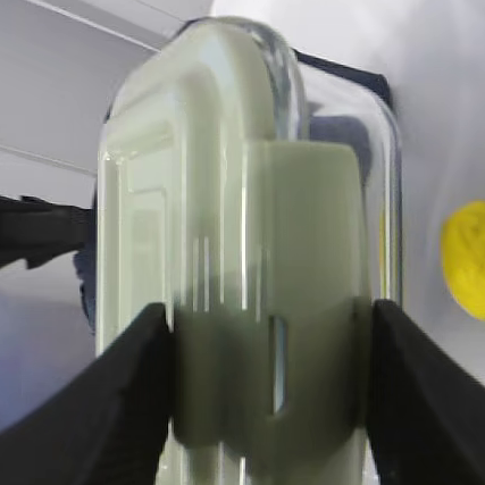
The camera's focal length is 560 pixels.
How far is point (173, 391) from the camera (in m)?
0.109
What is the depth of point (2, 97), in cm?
120.1
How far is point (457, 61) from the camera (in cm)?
40.6
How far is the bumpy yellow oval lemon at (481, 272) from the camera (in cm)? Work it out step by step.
True size ≈ 6.5 cm
Endpoints: (478, 201), (484, 319)
Size in the image = sqrt((484 - 478)^2 + (319 - 201)^2) = 118 px
Depth = focal length * true size / size in the image = 560 * 6.5 / 118 = 30.8 cm
